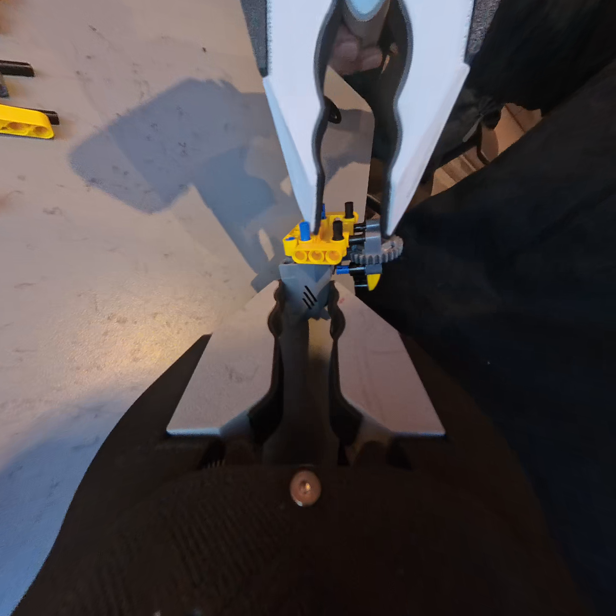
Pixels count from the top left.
Question: Guess how far pixel (x=159, y=341) is from the lens. Use centimeters. Round it. Return JSON.
Answer: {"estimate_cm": 12}

Question: What distance is pixel (x=406, y=104) from the camera at in centimeters? Round it. Return JSON.
Answer: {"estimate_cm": 10}

Question: Camera distance of pixel (x=339, y=183) in centimeters? Round it. Return JSON.
Answer: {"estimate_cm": 24}

Question: Would you say pixel (x=496, y=284) or pixel (x=185, y=545) is farther from the camera? Return JSON.
Answer: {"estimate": "pixel (x=496, y=284)"}

Question: pixel (x=50, y=42) further from lens than pixel (x=421, y=393)
Return JSON.
Answer: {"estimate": true}

